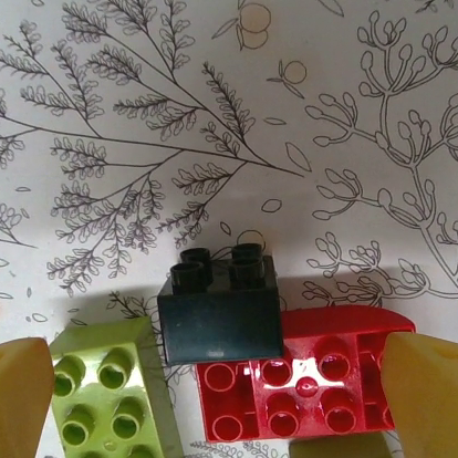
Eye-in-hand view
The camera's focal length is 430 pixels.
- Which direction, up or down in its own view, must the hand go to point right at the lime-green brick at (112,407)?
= down
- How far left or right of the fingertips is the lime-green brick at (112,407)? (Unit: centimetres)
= 3.2 left
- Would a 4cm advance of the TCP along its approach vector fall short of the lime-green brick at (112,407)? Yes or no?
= No.
